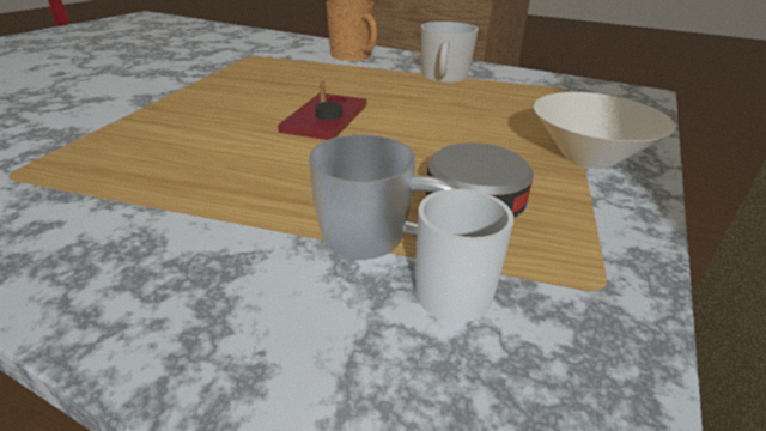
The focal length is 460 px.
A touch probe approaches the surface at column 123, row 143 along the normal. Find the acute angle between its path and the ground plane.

about 90°

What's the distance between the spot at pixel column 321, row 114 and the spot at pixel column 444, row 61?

about 0.205 m

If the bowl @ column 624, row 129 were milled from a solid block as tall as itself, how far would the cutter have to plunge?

about 0.041 m

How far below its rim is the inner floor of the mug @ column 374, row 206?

about 0.061 m

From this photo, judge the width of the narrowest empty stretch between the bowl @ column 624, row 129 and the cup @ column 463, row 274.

about 0.171 m

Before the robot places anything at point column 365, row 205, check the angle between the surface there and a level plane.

about 88°

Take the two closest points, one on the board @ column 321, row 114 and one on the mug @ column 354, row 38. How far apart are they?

about 0.178 m

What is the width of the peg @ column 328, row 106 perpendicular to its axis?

about 0.031 m

